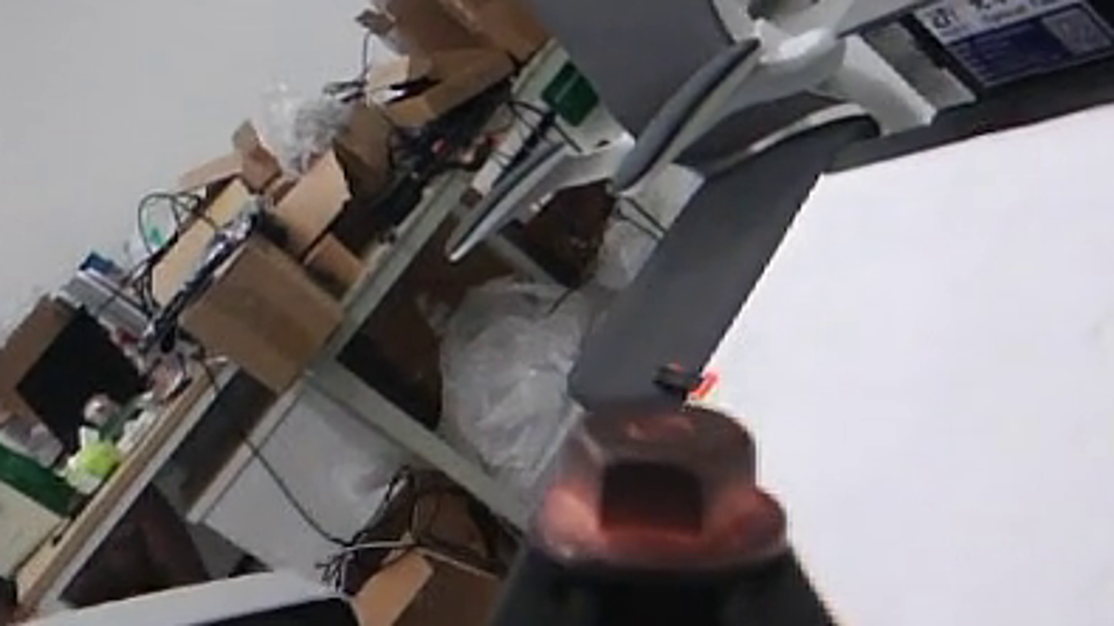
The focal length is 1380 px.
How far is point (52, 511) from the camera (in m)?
2.632
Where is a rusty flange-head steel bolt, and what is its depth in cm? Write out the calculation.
Position in the image: (655, 494)
Opposite edges: (548, 490), (762, 490)
Span in the image = 762 - 548 = 214 px
Real span ≈ 1.7 cm
Depth = focal length · real span / span in the image = 1380 · 1.7 / 214 = 11.0 cm
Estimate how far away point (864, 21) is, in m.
0.818
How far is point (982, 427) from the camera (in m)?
0.567
